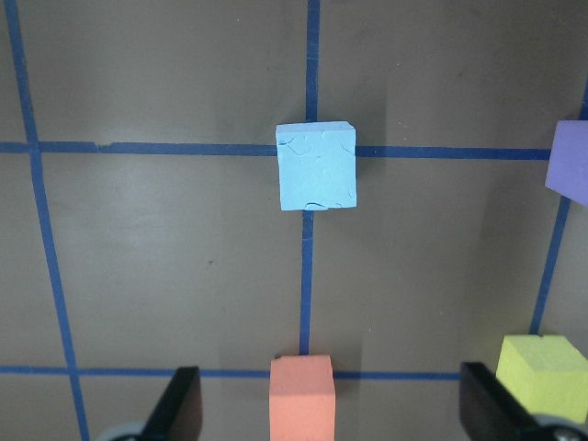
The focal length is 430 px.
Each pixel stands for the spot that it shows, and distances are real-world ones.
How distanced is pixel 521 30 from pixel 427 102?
91mm

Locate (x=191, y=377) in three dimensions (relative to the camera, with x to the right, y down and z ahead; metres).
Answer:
(-0.033, 0.050, 0.137)

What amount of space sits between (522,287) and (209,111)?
1.131 ft

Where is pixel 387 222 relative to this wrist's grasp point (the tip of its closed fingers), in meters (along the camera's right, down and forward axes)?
(0.074, -0.056, 0.243)

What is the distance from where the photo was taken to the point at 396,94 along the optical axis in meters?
0.364

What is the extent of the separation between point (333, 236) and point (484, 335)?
19.5cm

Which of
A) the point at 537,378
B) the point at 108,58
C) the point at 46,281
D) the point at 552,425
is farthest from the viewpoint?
the point at 46,281

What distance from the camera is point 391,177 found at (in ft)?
1.275

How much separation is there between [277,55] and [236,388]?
0.342 m

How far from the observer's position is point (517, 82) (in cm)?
36.1

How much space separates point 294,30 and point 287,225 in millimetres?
169

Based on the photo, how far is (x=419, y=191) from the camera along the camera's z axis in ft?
1.289

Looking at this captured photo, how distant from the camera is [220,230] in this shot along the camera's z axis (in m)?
0.405

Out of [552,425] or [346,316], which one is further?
[346,316]

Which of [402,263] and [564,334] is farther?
[564,334]

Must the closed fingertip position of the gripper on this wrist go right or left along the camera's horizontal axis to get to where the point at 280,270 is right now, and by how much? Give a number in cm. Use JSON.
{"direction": "left", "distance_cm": 2.7}

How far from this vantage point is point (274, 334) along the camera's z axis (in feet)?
1.453

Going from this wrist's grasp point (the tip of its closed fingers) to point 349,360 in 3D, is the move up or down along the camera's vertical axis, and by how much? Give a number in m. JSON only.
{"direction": "down", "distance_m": 0.091}

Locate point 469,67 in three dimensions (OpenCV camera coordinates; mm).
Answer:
(146, -128, 357)

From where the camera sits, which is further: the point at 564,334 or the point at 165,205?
the point at 564,334

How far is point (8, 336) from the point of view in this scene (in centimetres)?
44.3

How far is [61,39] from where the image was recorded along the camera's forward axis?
13.73 inches

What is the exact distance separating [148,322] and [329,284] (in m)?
0.189

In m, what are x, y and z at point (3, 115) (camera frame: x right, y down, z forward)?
(-0.254, -0.091, 0.369)

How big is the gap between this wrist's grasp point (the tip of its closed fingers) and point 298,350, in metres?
0.300

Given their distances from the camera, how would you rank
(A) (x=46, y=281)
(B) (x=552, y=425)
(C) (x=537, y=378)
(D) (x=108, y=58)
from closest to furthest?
(B) (x=552, y=425), (D) (x=108, y=58), (C) (x=537, y=378), (A) (x=46, y=281)

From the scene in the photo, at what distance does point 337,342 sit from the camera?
1.464 ft
